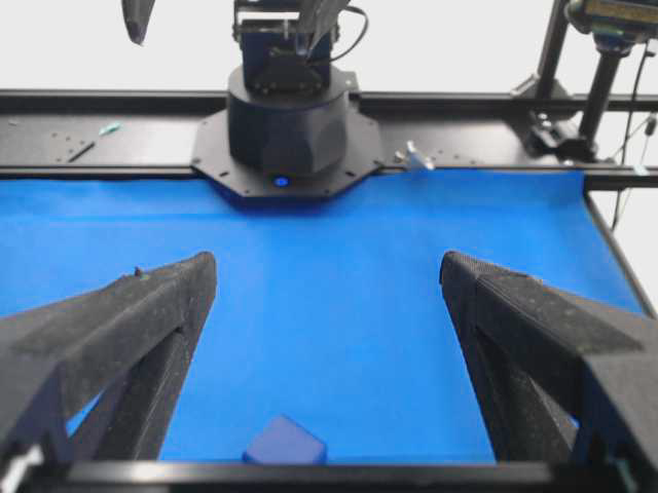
What is the Euclidean distance between pixel (112, 48) and pixel (618, 268)?
A. 130.5 cm B. 39.8 cm C. 72.0 cm
Answer:
C
I want to know how far pixel (92, 40) is from the block at (285, 445).
A. 74.8 cm B. 13.0 cm C. 41.7 cm D. 23.2 cm
Answer:
A
Which one is deeper in the image, pixel (545, 272) or the block at (285, 445)?
A. the block at (285, 445) B. pixel (545, 272)
Answer:
B
what is distance of pixel (112, 48) to the camera
A. 92.7 cm B. 58.0 cm C. 36.3 cm D. 22.8 cm
Answer:
A
Find the real distance, not the image one, between pixel (545, 272) and pixel (148, 199).
A. 79.7 cm B. 38.4 cm
Answer:
B
Which of the two, pixel (148, 199) or pixel (429, 36), is further from the camera?
A. pixel (429, 36) B. pixel (148, 199)
Answer:
A
Guess how far pixel (53, 280) is from the lens.
A. 16.2 cm B. 56.8 cm C. 24.6 cm D. 37.4 cm
Answer:
B
How far does pixel (618, 268) lie from the point of view of this shot?
A. 59.4 cm B. 84.5 cm
Answer:
A
